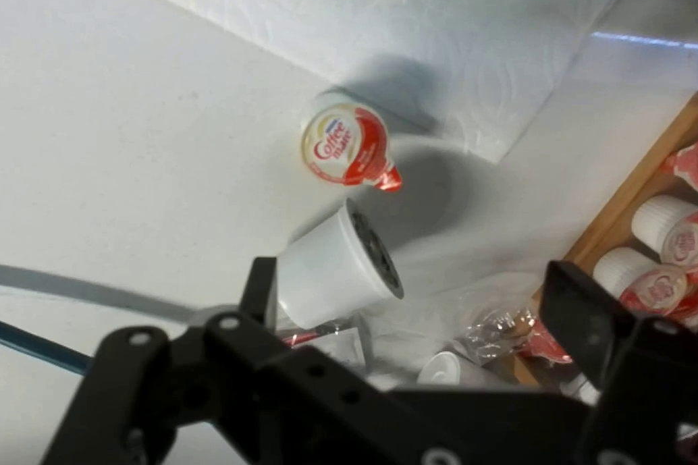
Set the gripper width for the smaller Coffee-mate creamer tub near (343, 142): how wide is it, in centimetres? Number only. 3
